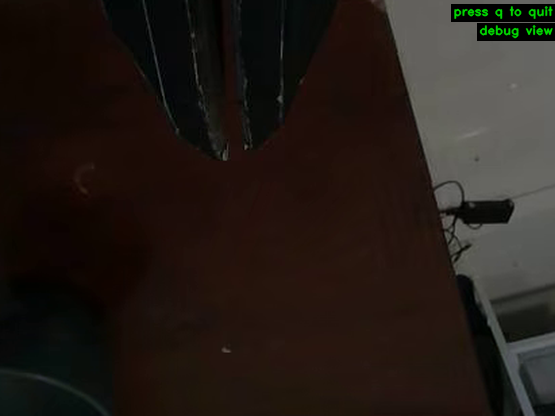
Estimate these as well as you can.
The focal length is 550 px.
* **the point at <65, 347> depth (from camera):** 27.6 cm
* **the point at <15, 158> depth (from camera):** 26.0 cm
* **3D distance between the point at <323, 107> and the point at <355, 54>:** 2.7 cm
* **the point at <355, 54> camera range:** 22.5 cm
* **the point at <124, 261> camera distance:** 30.5 cm
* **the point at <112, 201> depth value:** 27.7 cm
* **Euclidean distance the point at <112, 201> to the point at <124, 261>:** 4.3 cm
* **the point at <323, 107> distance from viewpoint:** 24.1 cm
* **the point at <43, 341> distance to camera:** 27.2 cm
